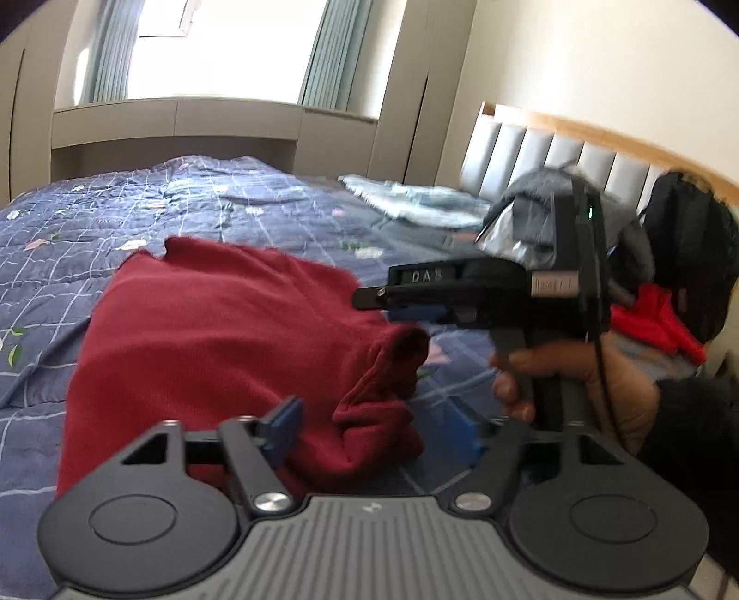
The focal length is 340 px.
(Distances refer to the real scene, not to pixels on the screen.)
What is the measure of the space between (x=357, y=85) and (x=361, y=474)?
2.400 metres

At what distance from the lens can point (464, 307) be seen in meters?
0.199

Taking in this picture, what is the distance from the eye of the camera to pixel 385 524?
5.5 cm

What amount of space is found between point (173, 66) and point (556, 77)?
86.01 inches

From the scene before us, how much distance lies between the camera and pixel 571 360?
0.563 ft

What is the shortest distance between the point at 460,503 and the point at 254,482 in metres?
0.045

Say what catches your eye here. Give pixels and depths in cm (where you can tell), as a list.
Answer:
- dark red knit garment [222, 331]
- grey padded headboard [554, 152]: 120.5 cm
- blue checked quilt [139, 207]: 57.0 cm
- black bag [692, 240]
- grey jacket [530, 222]: 67.4 cm

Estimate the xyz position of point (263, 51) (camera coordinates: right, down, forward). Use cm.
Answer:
(-72.4, -172.5, 160.3)

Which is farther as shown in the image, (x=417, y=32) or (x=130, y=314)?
(x=417, y=32)

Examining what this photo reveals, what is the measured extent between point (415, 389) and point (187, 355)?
0.509 ft

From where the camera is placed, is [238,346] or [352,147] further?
[352,147]

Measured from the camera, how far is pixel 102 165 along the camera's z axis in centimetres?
129.7

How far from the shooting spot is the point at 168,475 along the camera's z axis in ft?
0.201

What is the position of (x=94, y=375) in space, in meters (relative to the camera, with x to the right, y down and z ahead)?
(-0.142, 0.028, 0.127)

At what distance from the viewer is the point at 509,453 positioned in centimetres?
7.8

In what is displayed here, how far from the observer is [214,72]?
1.534 metres

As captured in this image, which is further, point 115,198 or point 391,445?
point 115,198

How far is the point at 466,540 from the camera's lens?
49 millimetres
